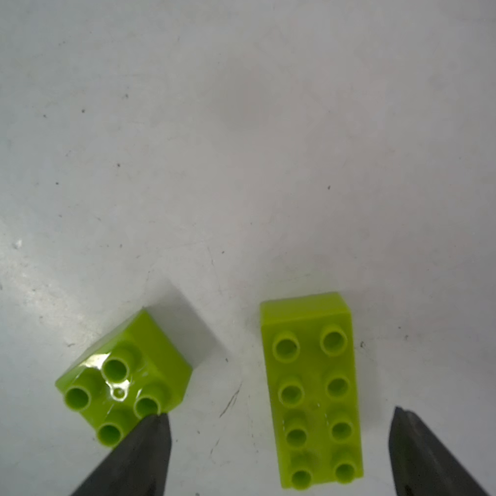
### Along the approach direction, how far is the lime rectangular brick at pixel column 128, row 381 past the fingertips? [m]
~0.020 m.

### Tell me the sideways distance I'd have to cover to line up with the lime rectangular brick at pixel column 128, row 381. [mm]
Left 53 mm.

